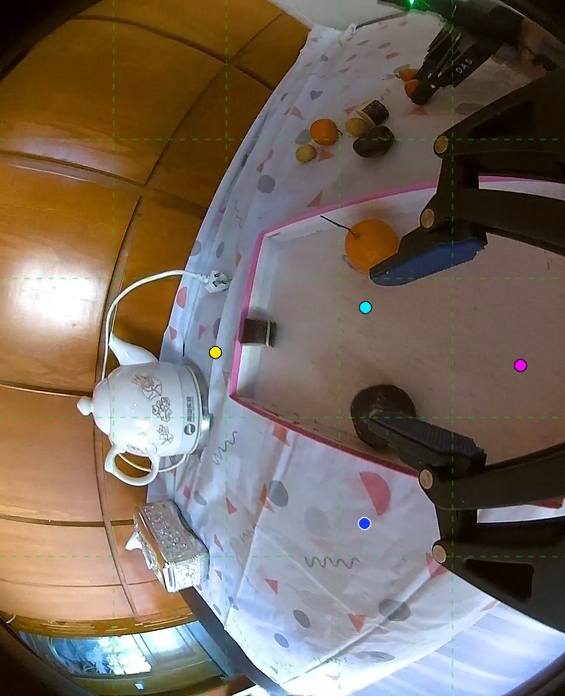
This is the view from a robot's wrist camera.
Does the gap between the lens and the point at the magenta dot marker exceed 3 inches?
Yes.
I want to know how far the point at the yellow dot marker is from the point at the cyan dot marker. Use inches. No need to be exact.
8 inches.
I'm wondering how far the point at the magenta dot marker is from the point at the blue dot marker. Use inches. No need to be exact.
6 inches.
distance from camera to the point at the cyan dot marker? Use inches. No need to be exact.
8 inches.
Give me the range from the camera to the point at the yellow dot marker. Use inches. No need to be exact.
13 inches.
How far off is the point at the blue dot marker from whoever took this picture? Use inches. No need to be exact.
7 inches.
